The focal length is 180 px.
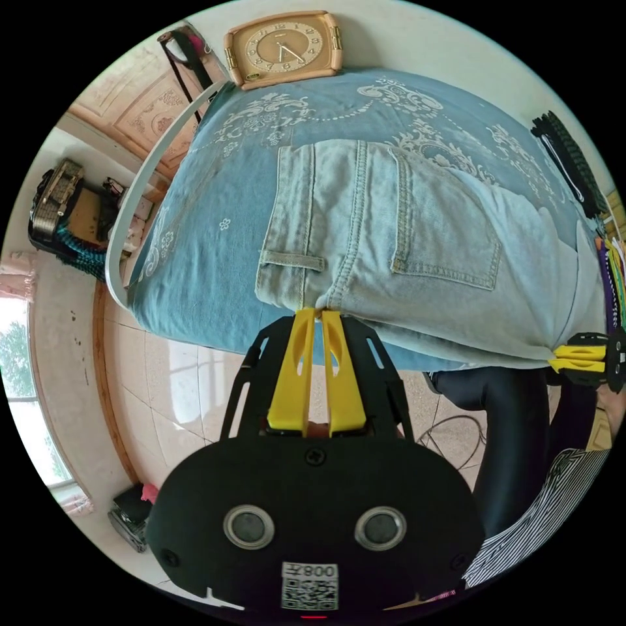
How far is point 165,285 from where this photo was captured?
29.6cm

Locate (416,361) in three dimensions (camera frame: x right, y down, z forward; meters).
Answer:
(0.148, 0.063, 0.242)

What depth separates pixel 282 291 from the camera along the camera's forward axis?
0.691 ft

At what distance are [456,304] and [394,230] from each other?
0.123 meters

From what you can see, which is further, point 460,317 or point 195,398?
point 195,398

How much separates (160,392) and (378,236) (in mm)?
1704

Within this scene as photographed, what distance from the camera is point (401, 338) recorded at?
0.210 m

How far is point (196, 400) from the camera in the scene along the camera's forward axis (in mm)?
996

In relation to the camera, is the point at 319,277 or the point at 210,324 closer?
the point at 319,277

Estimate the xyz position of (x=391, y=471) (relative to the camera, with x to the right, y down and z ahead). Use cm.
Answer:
(2.3, 4.7, 4.2)

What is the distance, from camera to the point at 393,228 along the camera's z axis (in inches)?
7.56

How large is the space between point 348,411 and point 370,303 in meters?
0.149

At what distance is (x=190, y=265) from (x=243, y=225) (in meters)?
0.125

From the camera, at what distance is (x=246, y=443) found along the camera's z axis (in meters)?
0.050

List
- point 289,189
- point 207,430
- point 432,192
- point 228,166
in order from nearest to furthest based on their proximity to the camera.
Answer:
point 432,192 → point 289,189 → point 228,166 → point 207,430

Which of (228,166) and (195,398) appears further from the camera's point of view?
(195,398)

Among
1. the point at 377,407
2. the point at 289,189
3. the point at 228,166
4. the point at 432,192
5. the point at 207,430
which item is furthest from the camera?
the point at 207,430

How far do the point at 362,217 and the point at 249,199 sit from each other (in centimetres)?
21.4

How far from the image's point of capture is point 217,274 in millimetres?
278

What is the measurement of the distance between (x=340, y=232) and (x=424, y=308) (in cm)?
13.8

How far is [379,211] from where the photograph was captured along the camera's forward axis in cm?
19.8

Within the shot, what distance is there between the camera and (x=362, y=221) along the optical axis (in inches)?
8.03

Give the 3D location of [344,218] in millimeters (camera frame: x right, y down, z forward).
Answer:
(37, -127, 213)
